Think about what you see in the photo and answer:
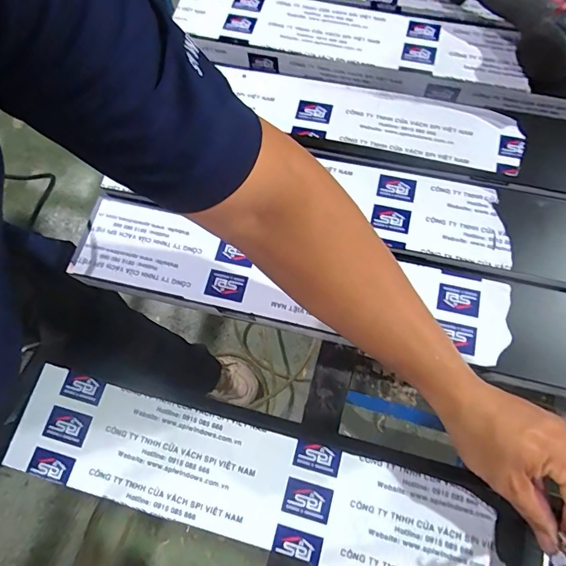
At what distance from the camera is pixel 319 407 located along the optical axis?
46.8 centimetres

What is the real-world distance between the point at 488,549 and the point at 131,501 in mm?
328

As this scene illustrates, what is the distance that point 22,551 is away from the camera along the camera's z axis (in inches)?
48.99

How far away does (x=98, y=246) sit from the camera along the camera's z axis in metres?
0.48

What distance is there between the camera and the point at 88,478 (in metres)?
0.41

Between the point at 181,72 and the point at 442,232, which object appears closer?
the point at 181,72

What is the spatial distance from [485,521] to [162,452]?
0.31m

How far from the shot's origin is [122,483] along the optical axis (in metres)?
0.41

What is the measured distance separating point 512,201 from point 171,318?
44.59 inches

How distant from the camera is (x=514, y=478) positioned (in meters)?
0.33

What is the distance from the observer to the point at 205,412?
16.64 inches

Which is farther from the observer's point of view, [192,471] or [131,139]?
[192,471]

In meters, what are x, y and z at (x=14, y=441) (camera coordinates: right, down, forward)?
(-0.266, 0.156, 0.428)

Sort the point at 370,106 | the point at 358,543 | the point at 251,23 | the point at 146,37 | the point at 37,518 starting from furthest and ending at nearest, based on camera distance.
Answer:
the point at 37,518
the point at 251,23
the point at 370,106
the point at 358,543
the point at 146,37

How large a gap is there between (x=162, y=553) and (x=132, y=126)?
1.33 m

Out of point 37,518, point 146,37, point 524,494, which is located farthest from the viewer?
point 37,518

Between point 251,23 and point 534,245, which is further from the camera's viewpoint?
point 251,23

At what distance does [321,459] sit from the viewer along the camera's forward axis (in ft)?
1.33

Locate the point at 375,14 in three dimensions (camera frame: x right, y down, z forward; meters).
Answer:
(0.131, -0.381, 0.570)

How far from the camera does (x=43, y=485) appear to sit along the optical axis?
130.9cm

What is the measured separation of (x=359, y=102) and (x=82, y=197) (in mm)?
1368

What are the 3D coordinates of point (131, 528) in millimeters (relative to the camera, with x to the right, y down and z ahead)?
(-435, 705, 1246)

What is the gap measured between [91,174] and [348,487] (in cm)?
151.7
